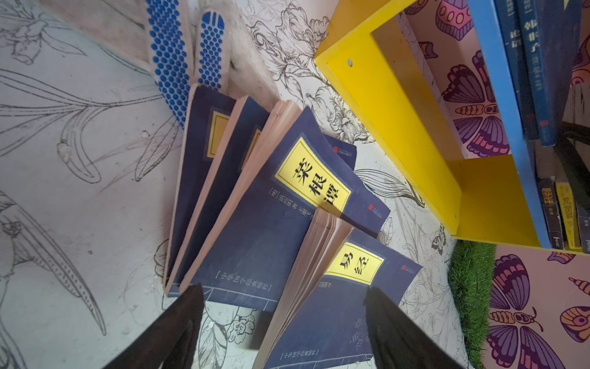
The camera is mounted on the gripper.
### Which way must the navy book at (249, 117) move, left or right in the image, to line up with the gripper?
right

### Is the blue book at (210, 104) currently left of the gripper?
yes

### Would a 6.3 cm advance of the gripper push its fingertips past the spot where they're even with the blue book at (210, 104)?
no

